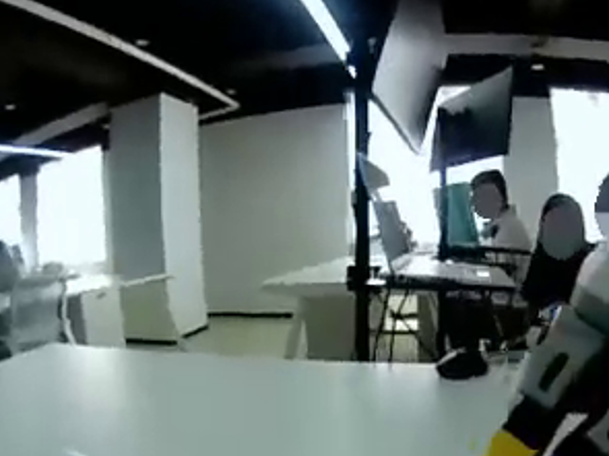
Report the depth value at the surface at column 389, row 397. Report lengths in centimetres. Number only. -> 58.1
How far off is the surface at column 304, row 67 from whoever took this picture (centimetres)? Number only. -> 473.8
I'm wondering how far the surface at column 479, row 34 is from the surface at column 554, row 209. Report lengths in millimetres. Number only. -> 2790
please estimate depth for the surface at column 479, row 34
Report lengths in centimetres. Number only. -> 360.8
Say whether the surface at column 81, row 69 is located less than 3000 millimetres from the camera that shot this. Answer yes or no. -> no
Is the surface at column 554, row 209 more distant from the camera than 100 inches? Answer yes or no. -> no
